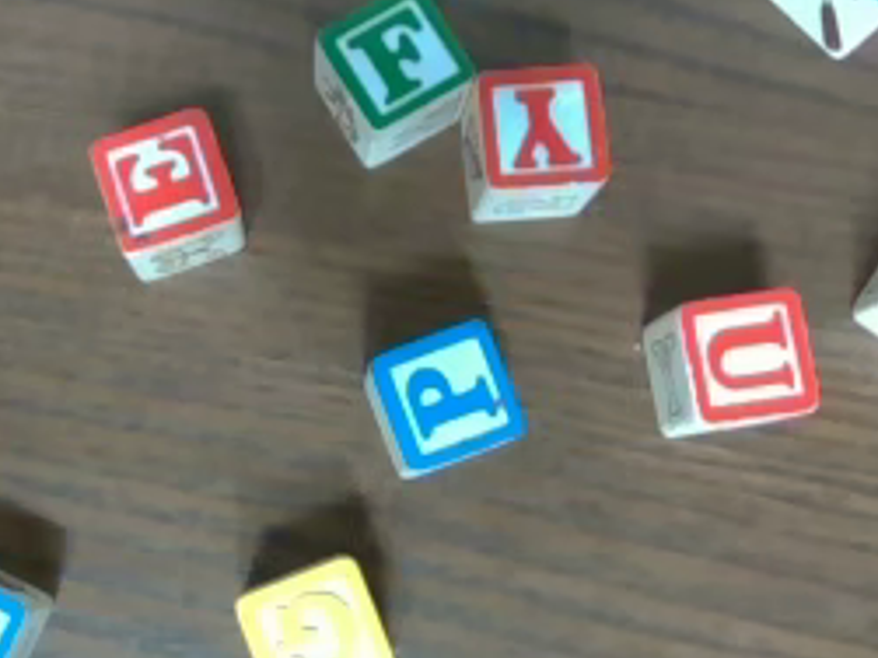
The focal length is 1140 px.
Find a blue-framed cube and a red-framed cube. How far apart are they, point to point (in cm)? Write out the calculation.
Blue-framed cube: pixel (442, 386), depth ~ 26.9 cm
Red-framed cube: pixel (162, 169), depth ~ 27.5 cm
Gap in the image plane ~ 8.5 cm
Depth gap = 27.5 - 26.9 = 0.6 cm
Total distance = sqrt(gap in the image plane**2 + depth gap**2) = sqrt(8.5**2 + 0.6**2) = 8.5 cm
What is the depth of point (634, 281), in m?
0.303
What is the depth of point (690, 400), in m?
0.273
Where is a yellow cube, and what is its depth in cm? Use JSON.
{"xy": [309, 621], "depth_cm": 26.3}
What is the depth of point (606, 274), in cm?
30.3
